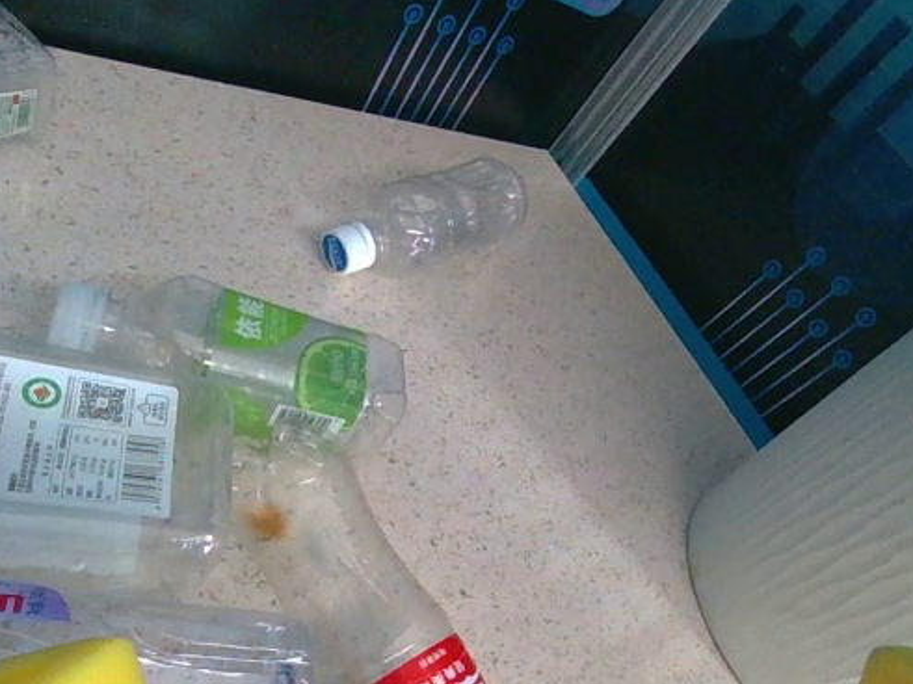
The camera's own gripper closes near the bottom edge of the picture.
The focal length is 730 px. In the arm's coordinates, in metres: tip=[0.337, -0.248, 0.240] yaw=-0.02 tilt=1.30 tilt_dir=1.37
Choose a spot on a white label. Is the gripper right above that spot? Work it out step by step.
White label: at (25, 426)
Spot straight below the gripper: below the image
Offset right in the image ≈ -0.090 m
Offset up in the image ≈ 0.133 m
Image right, in the arm's axes = (cos(yaw), sin(yaw)) = (cos(-0.02), sin(-0.02)) = (1.000, -0.020)
Image up, in the arm's axes = (-sin(yaw), cos(yaw)) = (0.020, 1.000)
Move = offset right * image right + offset up * image up = -0.090 * (1.000, -0.020) + 0.133 * (0.020, 1.000) = (-0.087, 0.135) m
Target = tip + move = (0.337, -0.248) + (-0.087, 0.135) = (0.250, -0.113) m
Distance to move = sqrt((-0.087)^2 + 0.135^2) = 0.161 m
Lined up (within 0.02 m)? 0.161 >= 0.02, so no
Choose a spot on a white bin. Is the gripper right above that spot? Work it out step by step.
White bin: at (880, 565)
Spot straight below the gripper: below the image
Offset right in the image ≈ 0.310 m
Offset up in the image ≈ 0.180 m
Image right, in the arm's axes = (cos(yaw), sin(yaw)) = (cos(-0.02), sin(-0.02)) = (1.000, -0.020)
Image up, in the arm's axes = (-sin(yaw), cos(yaw)) = (0.020, 1.000)
Move = offset right * image right + offset up * image up = 0.310 * (1.000, -0.020) + 0.180 * (0.020, 1.000) = (0.314, 0.174) m
Target = tip + move = (0.337, -0.248) + (0.314, 0.174) = (0.651, -0.074) m
Distance to move = sqrt(0.314^2 + 0.174^2) = 0.359 m
Lined up (within 0.02 m)? 0.359 >= 0.02, so no
